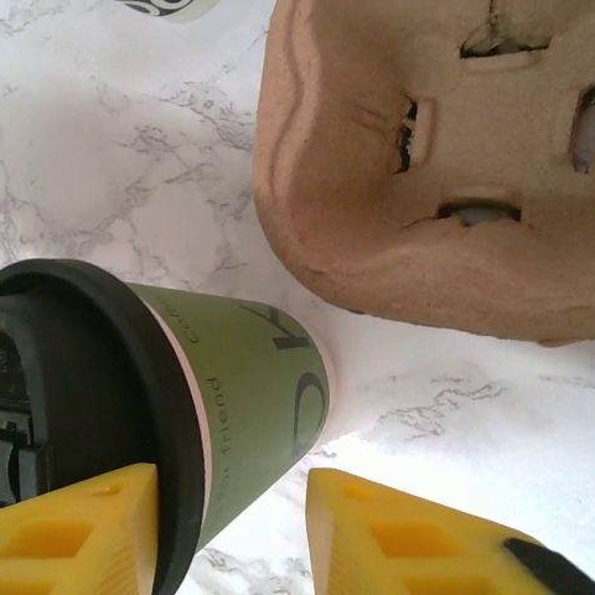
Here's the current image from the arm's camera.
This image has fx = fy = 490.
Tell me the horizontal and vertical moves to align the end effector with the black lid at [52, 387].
0.032 metres left, then 0.022 metres up
